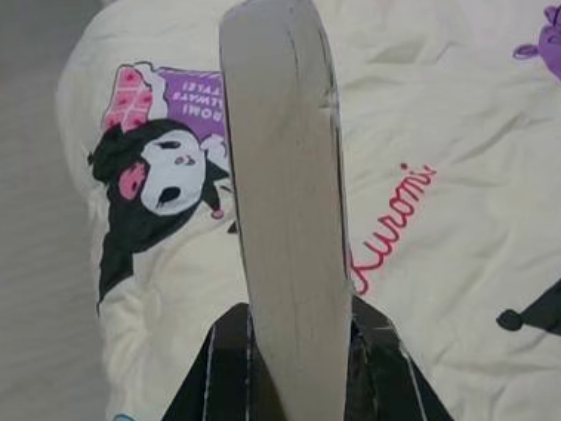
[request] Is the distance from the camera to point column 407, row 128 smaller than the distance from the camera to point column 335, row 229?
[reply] Nope
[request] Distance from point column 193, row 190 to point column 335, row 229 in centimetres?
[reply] 44.9 centimetres
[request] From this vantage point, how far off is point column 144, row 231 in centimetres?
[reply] 52.4 centimetres
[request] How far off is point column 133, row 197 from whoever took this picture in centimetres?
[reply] 54.6 centimetres
